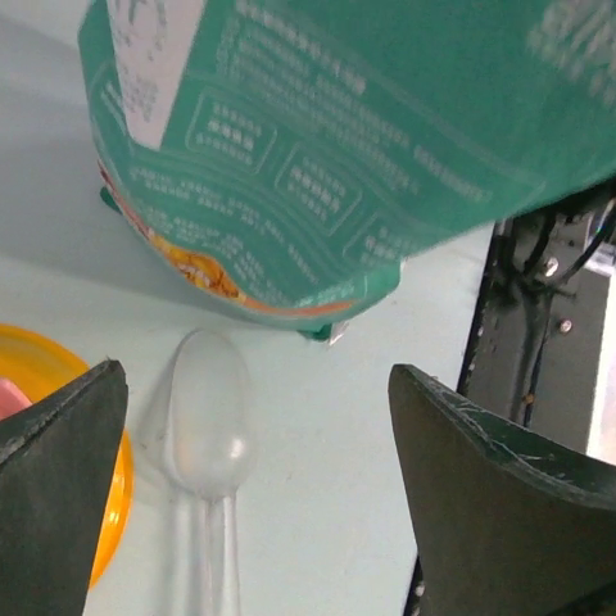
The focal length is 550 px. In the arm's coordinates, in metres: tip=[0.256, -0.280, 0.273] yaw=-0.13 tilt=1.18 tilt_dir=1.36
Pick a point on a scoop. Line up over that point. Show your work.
Scoop: pixel (209, 436)
Spot straight below the gripper: (181, 436)
Error right in the image ≈ 0.020 m
Error up in the image ≈ 0.000 m
Image right, in the arm's axes = (cos(yaw), sin(yaw)) = (cos(-0.13), sin(-0.13)) = (0.992, -0.130)
Image up, in the arm's axes = (-sin(yaw), cos(yaw)) = (0.130, 0.992)
Move = error right × image right + error up × image up = 0.020 × (0.992, -0.130) + 0.000 × (0.130, 0.992) = (0.020, -0.003) m
Target = tip + move = (0.256, -0.280) + (0.020, -0.003) = (0.276, -0.283) m
Length of the move = √(0.020² + (-0.003)²) = 0.02022 m
Already lined up (within 0.02 m)? 0.02022 ≥ 0.02, so no
